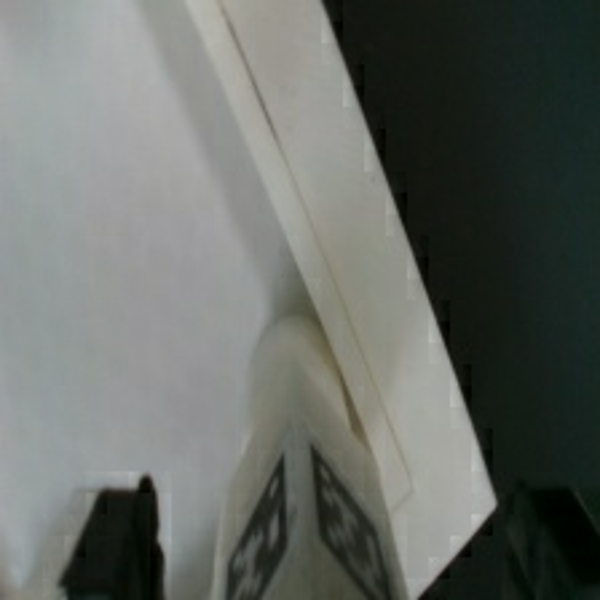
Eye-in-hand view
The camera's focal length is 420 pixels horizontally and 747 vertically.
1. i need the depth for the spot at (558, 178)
About 147 mm.
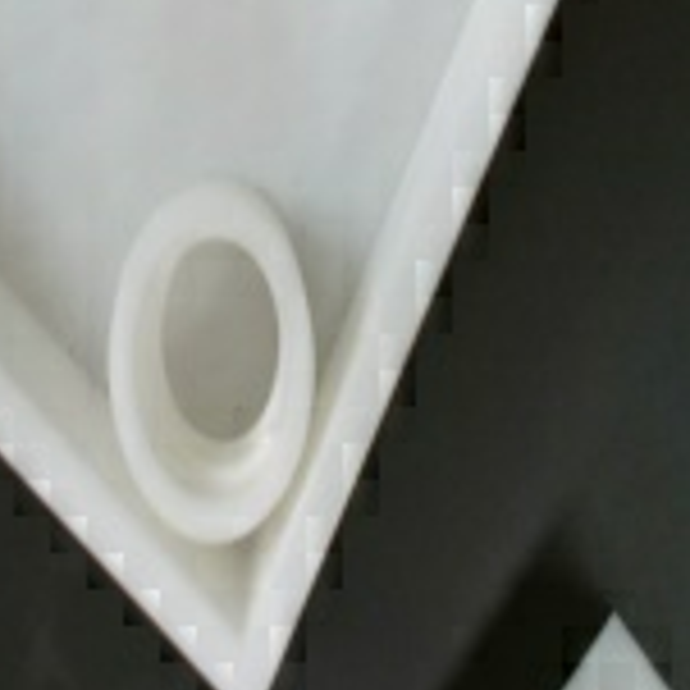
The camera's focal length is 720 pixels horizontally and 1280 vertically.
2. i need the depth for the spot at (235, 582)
About 133 mm.
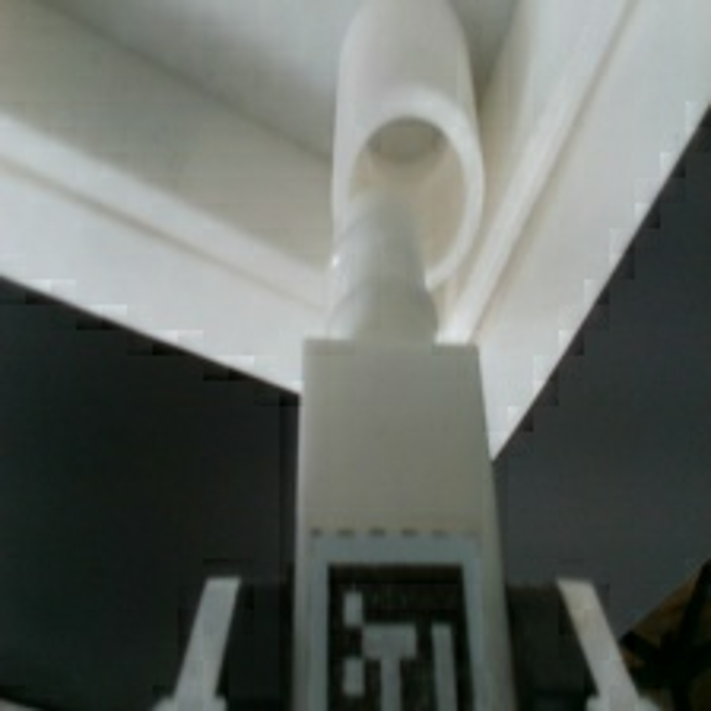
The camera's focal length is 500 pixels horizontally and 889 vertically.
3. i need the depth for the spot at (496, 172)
About 121 mm.
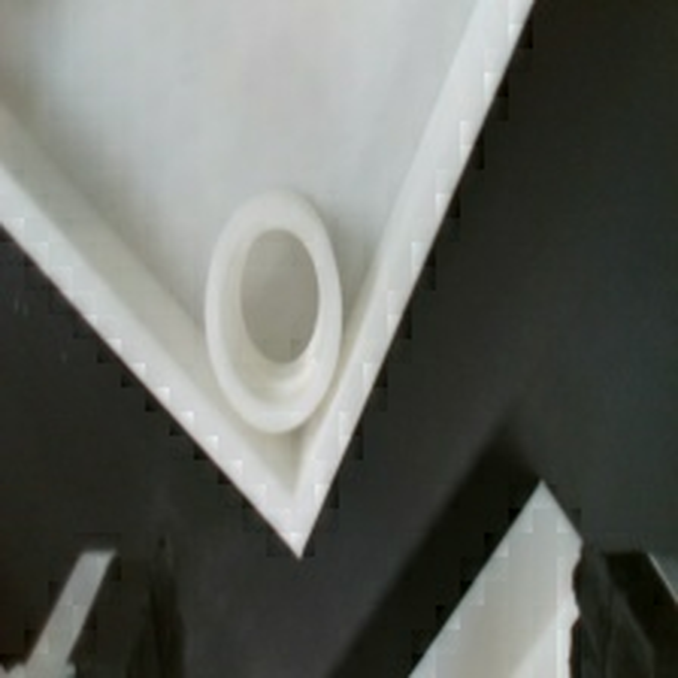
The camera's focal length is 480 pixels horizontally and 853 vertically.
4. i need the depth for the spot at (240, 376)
About 119 mm.
